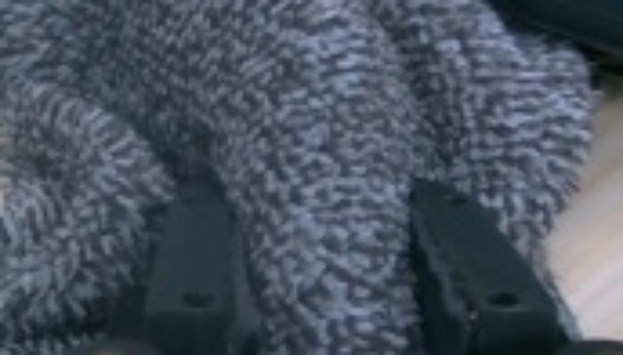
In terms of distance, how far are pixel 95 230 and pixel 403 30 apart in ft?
0.14

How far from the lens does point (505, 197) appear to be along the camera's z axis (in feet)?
0.31

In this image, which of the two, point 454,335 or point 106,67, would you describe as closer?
point 454,335

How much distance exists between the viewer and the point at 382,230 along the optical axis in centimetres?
8.3

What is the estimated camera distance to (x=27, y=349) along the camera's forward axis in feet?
0.26

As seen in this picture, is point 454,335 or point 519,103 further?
point 519,103

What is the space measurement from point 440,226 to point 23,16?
2.17 inches

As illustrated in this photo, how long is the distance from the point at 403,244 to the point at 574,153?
0.097 ft

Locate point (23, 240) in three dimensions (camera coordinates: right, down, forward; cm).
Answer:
(-3.3, 0.7, 8.7)

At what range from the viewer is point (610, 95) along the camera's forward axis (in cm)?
14.8

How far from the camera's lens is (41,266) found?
0.08 meters

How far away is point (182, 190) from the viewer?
9.0 centimetres

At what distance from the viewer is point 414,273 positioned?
8.2cm

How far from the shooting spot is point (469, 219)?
0.277 feet

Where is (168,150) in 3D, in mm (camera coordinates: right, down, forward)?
(-17, -3, 92)

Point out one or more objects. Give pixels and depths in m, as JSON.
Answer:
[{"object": "bunched grey terry cloth", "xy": [273, 70], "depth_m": 0.088}]
